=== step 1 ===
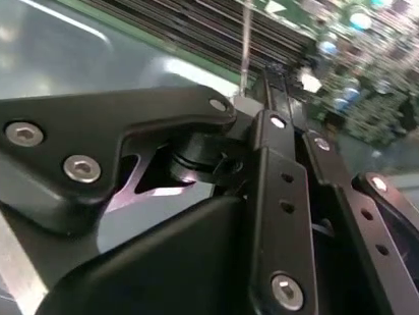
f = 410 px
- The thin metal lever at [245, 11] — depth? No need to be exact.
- 19 cm
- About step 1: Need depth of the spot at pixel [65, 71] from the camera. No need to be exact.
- 19 cm
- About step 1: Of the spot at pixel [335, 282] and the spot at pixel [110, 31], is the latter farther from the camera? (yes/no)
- yes
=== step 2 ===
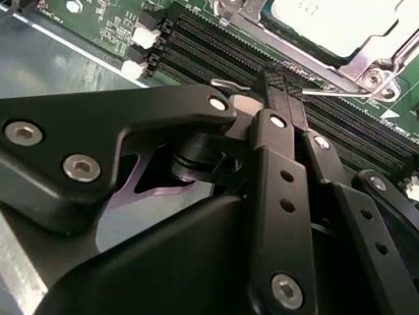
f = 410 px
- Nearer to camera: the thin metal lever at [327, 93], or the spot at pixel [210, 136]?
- the spot at pixel [210, 136]
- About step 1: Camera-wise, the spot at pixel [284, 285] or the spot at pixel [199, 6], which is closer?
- the spot at pixel [284, 285]
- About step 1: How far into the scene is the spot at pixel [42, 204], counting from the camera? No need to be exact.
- 7 cm
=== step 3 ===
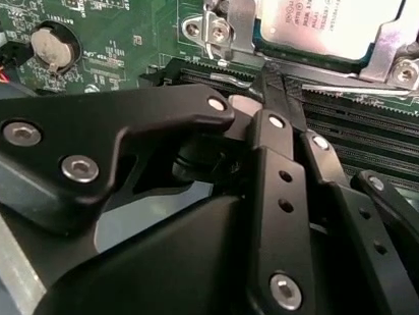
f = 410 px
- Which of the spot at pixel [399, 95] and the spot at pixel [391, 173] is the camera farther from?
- the spot at pixel [391, 173]
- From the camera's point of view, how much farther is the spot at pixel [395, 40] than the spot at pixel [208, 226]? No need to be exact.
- 5 cm
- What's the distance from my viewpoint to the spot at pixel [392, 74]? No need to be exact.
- 14 cm
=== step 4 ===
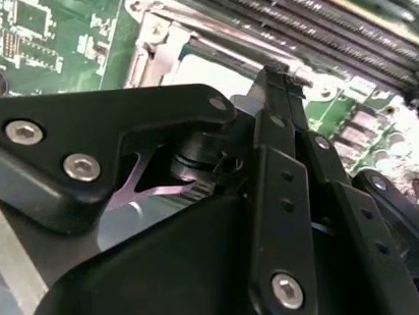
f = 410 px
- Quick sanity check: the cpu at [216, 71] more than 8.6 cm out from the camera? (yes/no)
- yes
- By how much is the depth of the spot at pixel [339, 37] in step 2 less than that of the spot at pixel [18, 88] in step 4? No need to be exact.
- 7 cm
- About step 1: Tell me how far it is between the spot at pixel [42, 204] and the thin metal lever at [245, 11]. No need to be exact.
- 15 cm
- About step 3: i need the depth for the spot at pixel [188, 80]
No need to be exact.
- 17 cm
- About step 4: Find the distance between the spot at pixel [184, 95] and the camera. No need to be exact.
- 11 cm
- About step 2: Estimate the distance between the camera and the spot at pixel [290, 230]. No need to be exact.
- 8 cm
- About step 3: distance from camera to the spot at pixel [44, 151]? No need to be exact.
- 7 cm
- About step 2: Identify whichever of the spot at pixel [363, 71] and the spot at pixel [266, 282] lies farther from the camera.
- the spot at pixel [363, 71]
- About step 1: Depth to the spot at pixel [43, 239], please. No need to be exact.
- 7 cm
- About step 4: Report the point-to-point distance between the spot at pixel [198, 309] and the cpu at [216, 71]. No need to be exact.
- 13 cm
